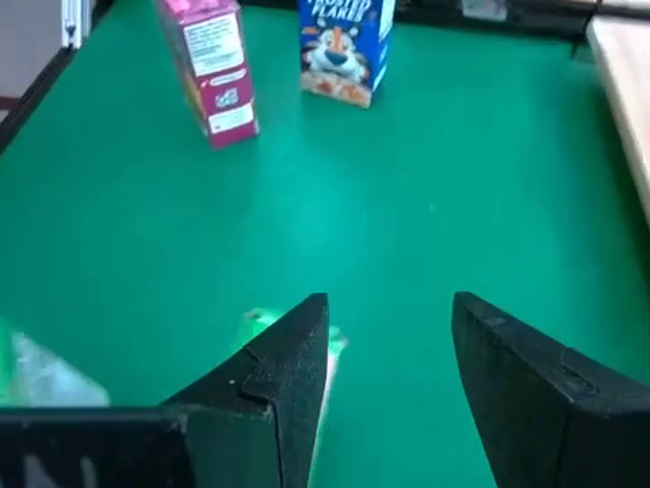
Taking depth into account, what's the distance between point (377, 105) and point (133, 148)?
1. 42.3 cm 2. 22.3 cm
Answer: 2.
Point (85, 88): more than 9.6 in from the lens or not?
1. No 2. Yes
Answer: 2.
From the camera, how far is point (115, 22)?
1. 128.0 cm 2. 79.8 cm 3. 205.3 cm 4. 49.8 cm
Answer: 4.
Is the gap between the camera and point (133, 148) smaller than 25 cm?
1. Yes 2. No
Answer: 2.
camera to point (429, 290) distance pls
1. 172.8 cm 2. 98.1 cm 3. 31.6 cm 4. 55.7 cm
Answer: 3.
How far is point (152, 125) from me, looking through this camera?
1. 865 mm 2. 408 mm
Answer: 2.
